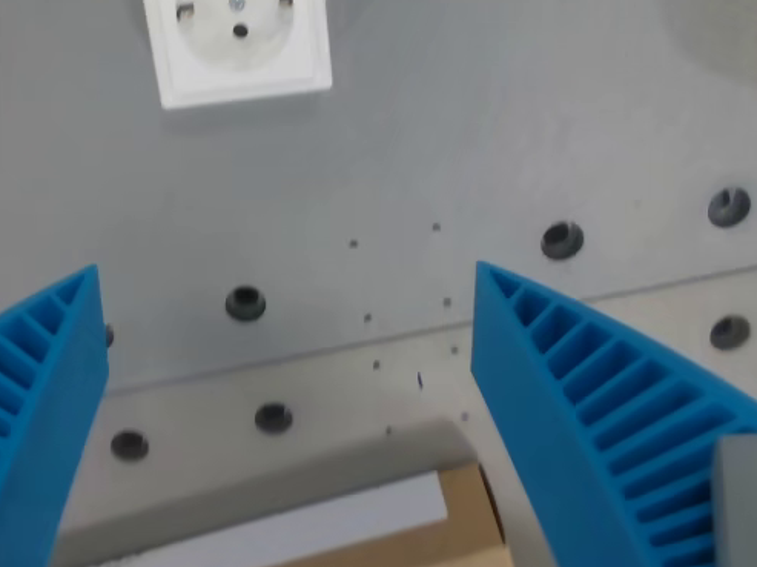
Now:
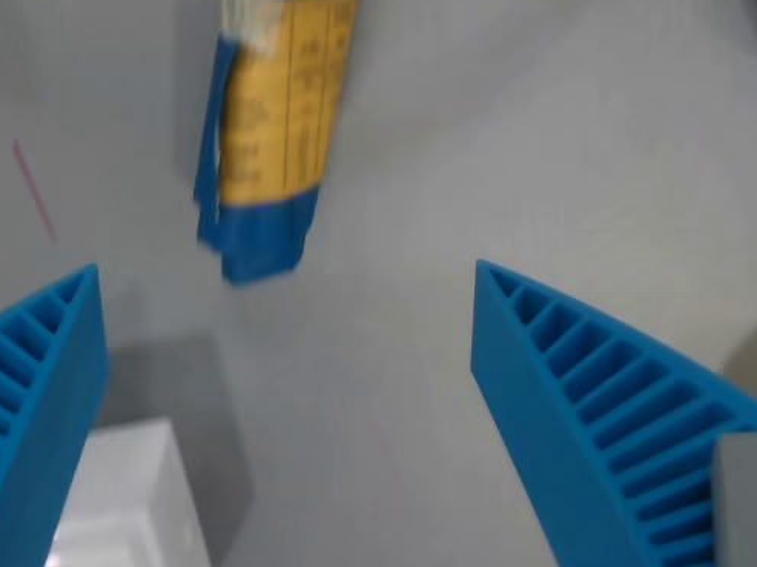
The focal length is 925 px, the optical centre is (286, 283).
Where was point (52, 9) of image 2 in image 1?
out of view
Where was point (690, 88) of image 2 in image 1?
out of view
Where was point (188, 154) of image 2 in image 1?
out of view
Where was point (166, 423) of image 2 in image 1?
out of view
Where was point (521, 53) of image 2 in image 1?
out of view
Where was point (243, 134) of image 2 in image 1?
out of view
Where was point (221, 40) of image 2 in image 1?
out of view
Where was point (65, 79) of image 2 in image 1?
out of view
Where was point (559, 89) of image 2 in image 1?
out of view
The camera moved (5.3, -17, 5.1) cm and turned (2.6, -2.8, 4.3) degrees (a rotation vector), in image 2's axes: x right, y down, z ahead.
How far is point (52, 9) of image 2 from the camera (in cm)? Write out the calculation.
Match in image 1: out of view, so can't triangulate
Depth by eye ~ 25.3 cm
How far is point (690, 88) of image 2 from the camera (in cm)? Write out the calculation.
Match in image 1: out of view, so can't triangulate
Depth by eye ~ 26.1 cm
